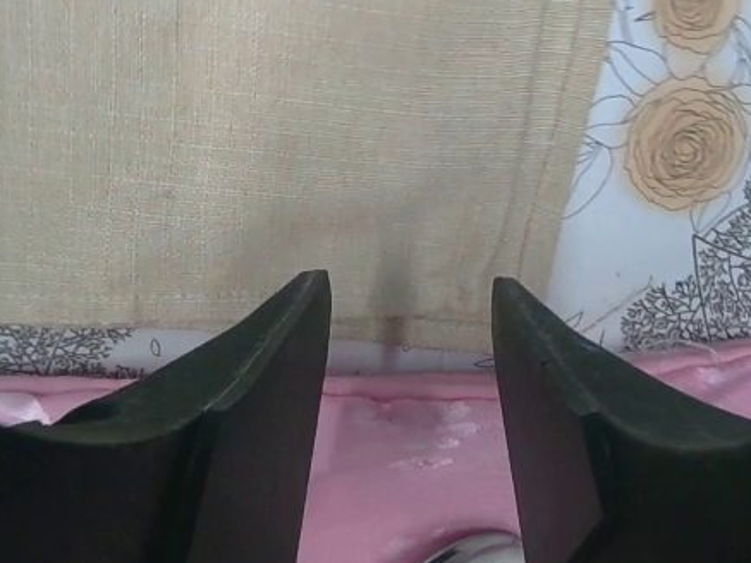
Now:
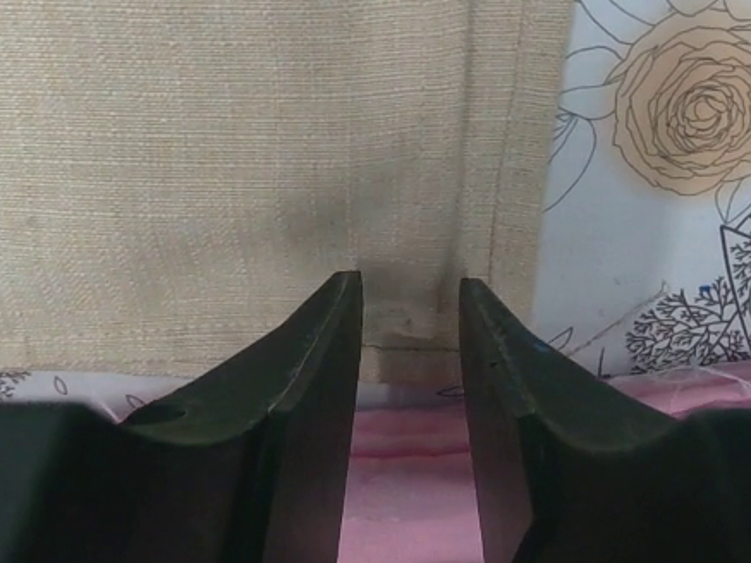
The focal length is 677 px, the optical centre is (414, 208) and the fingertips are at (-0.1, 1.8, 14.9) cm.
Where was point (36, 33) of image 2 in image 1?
[207, 43]
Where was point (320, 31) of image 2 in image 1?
[424, 66]
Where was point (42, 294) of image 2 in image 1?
[160, 258]
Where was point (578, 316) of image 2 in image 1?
[587, 302]
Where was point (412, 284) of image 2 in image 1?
[464, 268]
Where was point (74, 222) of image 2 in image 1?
[206, 196]
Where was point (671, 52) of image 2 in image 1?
[667, 104]
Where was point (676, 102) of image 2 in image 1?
[668, 140]
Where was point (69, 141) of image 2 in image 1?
[213, 131]
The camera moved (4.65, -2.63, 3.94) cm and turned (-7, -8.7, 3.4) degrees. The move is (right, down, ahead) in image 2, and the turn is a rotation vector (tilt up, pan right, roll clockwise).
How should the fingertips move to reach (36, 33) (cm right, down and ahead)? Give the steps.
Same point in image 1: (207, 43)
Lens distortion: small
With the camera's turn undone = (207, 43) rotated by (7, 8.7, -3.4) degrees = (298, -30)
Shift in x = 298 - 36 = 262 px
Pixels from centre = 298 - 414 = -116 px
Depth = (focal length * move right - pixels from centre * move ahead) / shift = (677 * 4.65 - (-116) * 3.94) / 262 = (3148.05 - (-457.04)) / 262 = 3605.09 / 262 = 13.8 cm
Right of the camera = (x - centre x) * depth / focal length = (36 - 414) * 13.8 / 677 = -7.7 cm
Down from the camera = (y - centre y) * depth / focal length = (33 - 208) * 13.8 / 677 = -3.6 cm
Offset = (right, down, depth) - fingertips = (-7.7, -3.6, 13.8) - (-0.1, 1.8, 14.9) = (-7.6, -5.4, -1.1) cm
Between the fingers? no
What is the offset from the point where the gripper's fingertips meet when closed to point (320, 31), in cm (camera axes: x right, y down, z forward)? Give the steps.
Same point in image 1: (424, 66)
Lens distortion: small
With the camera's turn undone = (424, 66) rotated by (7, 8.7, -3.4) degrees = (519, -29)
Shift in x = 519 - 320 = 199 px
Pixels from centre = 519 - 414 = 105 px
Depth = (focal length * move right - pixels from centre * move ahead) / shift = (677 * 4.65 - 105 * 3.94) / 199 = (3148.05 - 413.7) / 199 = 2734.35 / 199 = 13.7 cm
Right of the camera = (x - centre x) * depth / focal length = (320 - 414) * 13.7 / 677 = -1.9 cm
Down from the camera = (y - centre y) * depth / focal length = (31 - 208) * 13.7 / 677 = -3.6 cm
Offset = (right, down, depth) - fingertips = (-1.9, -3.6, 13.7) - (-0.1, 1.8, 14.9) = (-1.8, -5.4, -1.2) cm
Between the fingers? no
